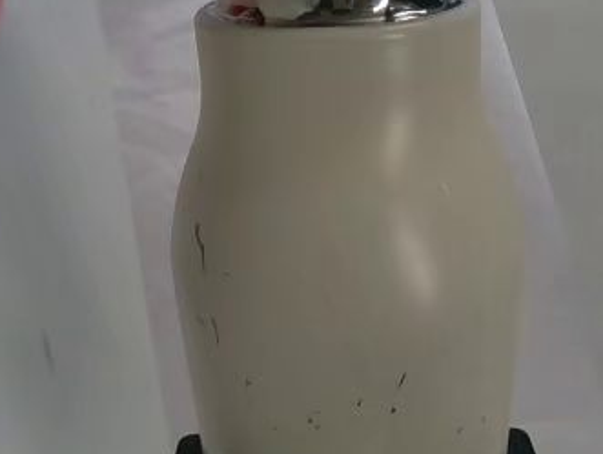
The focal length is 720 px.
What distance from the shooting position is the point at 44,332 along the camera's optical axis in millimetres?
319

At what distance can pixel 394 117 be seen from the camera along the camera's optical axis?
119 mm

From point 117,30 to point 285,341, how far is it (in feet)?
1.716

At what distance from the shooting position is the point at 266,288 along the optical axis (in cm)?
13.0

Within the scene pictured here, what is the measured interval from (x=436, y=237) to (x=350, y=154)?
22 millimetres

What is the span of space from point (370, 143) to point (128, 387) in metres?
0.331

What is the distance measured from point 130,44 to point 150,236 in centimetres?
16.3

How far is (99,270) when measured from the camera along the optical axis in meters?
0.409

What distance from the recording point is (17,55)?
1.188 feet

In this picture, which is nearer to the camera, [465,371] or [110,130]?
[465,371]

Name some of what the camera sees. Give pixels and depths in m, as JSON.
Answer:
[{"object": "thermos", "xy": [348, 323], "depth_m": 0.128}]

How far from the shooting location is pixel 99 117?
1.561 feet

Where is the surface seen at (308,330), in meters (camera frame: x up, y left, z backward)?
(-0.019, -0.001, -0.130)

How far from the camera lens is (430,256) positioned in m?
0.126

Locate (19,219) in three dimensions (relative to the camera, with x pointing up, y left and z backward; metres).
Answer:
(0.003, 0.124, -0.320)

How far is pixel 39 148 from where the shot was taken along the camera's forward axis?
0.361 m

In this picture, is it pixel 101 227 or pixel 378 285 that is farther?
pixel 101 227

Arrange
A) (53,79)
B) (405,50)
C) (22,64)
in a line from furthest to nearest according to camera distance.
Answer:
(53,79) > (22,64) > (405,50)
